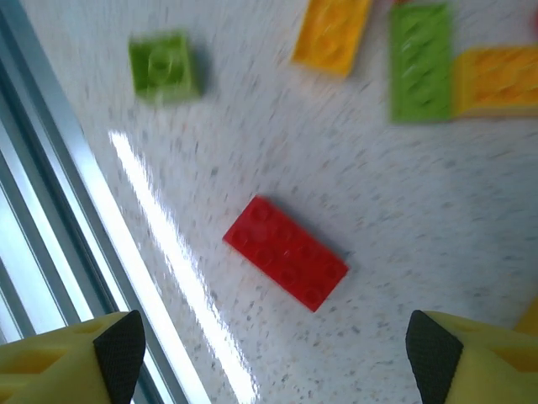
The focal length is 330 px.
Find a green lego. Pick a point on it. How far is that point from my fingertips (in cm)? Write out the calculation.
Where the fingertips would meet: at (275, 327), depth ≈ 9.3 cm
Green lego: at (164, 66), depth ≈ 17.8 cm
Forward = object depth − fingertip depth = 17.8 − 9.3 = 8.5 cm
Right of the fingertips ≈ -5.9 cm
Down from the fingertips ≈ -11.0 cm
Total distance = √(forward² + right² + down²) = √(8.5² + (-5.9)² + (-11.0)²) = 15.1 cm
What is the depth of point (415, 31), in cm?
18.1
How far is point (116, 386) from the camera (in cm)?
7.8
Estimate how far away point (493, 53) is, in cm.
16.7
